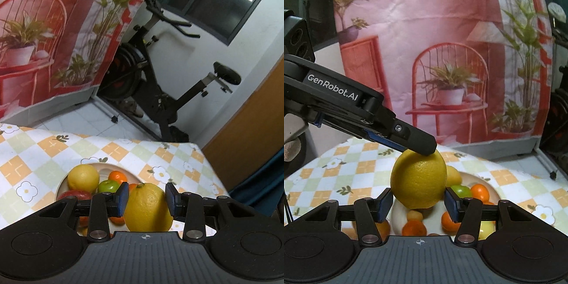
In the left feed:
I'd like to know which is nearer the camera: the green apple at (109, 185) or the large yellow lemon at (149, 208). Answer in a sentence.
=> Pretty sure it's the large yellow lemon.
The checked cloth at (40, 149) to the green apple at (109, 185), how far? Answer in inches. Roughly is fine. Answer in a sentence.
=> It's about 7 inches.
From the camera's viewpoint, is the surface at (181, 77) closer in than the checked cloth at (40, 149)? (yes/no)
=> no
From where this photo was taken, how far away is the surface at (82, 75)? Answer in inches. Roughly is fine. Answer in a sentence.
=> It's roughly 37 inches from the lens.
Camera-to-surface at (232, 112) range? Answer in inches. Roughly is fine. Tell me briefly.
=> Depth: 44 inches.
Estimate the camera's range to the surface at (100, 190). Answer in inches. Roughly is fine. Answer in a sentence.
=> The depth is 10 inches.
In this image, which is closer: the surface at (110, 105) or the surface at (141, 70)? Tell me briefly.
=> The surface at (141, 70), it seems.
